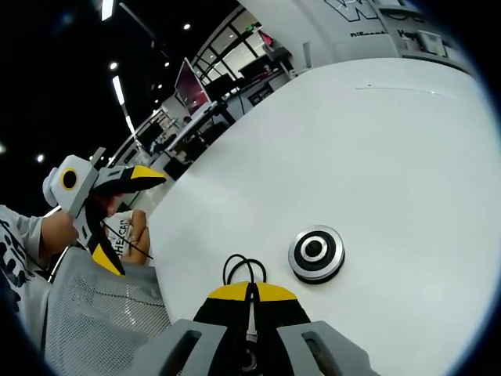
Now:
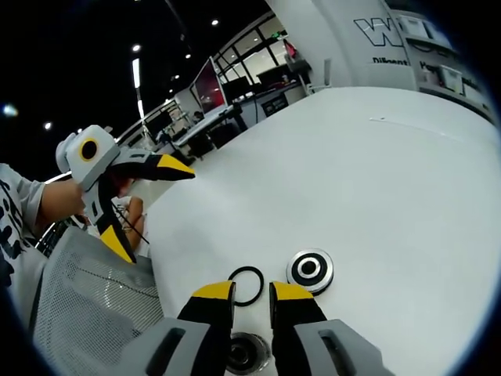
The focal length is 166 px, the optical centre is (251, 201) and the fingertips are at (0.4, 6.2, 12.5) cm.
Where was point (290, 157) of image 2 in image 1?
[279, 139]
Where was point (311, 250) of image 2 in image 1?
[314, 228]
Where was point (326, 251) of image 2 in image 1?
[332, 226]
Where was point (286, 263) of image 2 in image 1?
[288, 248]
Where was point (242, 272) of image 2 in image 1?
[242, 266]
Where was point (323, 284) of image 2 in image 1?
[333, 266]
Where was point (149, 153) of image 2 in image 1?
[123, 168]
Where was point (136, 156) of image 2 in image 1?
[113, 174]
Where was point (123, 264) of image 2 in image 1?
[126, 277]
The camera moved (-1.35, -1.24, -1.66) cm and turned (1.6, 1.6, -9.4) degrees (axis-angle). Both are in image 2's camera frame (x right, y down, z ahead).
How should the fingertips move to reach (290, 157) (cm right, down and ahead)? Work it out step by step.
Match in image 1: (279, 139)
Lens distortion: small
Without the rotation = (279, 139) rotated by (-1.6, -1.6, 9.4) degrees = (283, 149)
Shift in y = 149 - 157 = -8 px, too small to triangulate
Depth ≈ 31.9 cm
Right of the camera ≈ 7.7 cm
Down from the camera ≈ -8.7 cm
From the fingertips = (right, down, depth) - fingertips = (7.7, -8.7, 31.9) - (0.4, 6.2, 12.5) = (7.3, -14.9, 19.4) cm
Between the fingers? no
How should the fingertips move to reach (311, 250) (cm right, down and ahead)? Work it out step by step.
Match in image 1: (314, 228)
Lens distortion: small
Without the rotation = (314, 228) rotated by (-1.6, -1.6, 9.4) degrees = (304, 242)
Shift in y = 242 - 250 = -8 px, too small to triangulate
Depth ≈ 14.0 cm
Right of the camera ≈ 5.5 cm
Down from the camera ≈ 4.5 cm
From the fingertips = (right, down, depth) - fingertips = (5.5, 4.5, 14.0) - (0.4, 6.2, 12.5) = (5.1, -1.7, 1.5) cm
Between the fingers? no
